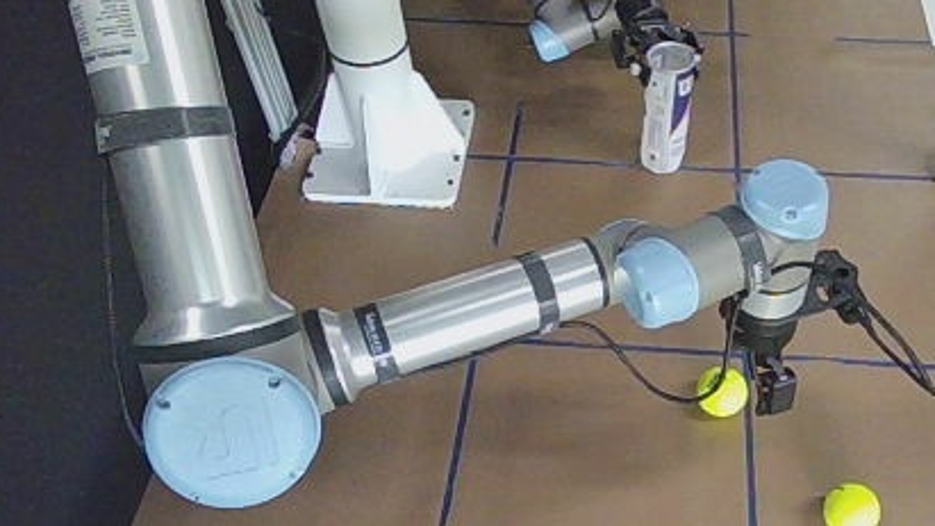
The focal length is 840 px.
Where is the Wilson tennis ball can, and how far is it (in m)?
(672, 64), 1.345 m
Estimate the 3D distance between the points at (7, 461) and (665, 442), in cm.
79.3
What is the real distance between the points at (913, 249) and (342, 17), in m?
0.945
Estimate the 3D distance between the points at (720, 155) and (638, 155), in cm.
14.7
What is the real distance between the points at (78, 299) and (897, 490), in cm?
95.1
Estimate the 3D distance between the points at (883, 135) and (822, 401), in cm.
60.2
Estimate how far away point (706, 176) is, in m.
1.454
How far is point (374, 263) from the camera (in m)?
1.341
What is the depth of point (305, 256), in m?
1.348
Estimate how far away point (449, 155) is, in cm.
145.8
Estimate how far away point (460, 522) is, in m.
1.085
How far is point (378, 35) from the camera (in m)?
1.241
